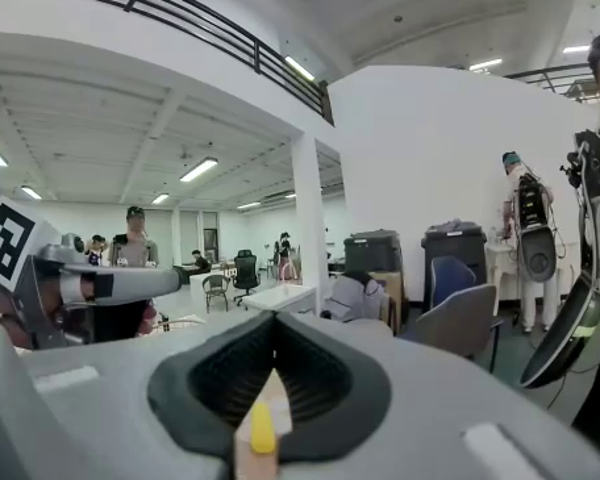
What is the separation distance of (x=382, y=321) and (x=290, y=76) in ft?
10.425

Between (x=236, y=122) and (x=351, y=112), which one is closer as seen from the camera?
(x=236, y=122)

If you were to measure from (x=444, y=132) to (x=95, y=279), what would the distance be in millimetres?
3113

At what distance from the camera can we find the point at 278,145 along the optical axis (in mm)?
2954

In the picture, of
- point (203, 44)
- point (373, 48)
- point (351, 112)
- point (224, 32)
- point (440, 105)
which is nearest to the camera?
point (203, 44)

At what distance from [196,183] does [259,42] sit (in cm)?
339.4

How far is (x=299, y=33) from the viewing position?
2.671 m

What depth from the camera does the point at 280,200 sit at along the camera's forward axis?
5407mm

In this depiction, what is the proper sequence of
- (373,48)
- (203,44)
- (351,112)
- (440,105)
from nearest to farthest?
(203,44) < (440,105) < (351,112) < (373,48)

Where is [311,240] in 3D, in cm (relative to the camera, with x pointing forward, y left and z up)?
(223.0, -12.6, -0.1)

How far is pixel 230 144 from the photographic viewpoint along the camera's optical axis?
2.651 metres

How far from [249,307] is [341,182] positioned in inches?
170.08

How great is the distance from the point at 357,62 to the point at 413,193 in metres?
5.108

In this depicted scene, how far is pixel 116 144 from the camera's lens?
1.869m

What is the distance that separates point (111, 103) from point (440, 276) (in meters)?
3.329

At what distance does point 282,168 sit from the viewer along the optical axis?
397.0 centimetres

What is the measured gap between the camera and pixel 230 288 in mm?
4471

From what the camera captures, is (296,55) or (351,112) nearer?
(351,112)

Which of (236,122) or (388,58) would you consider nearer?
(236,122)

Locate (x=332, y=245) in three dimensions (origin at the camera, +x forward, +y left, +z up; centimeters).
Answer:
(576.9, -93.0, -15.7)

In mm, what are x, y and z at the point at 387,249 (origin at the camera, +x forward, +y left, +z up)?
(1980, -886, -104)

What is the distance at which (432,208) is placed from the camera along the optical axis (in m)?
2.287

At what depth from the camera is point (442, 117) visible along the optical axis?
6.665 feet
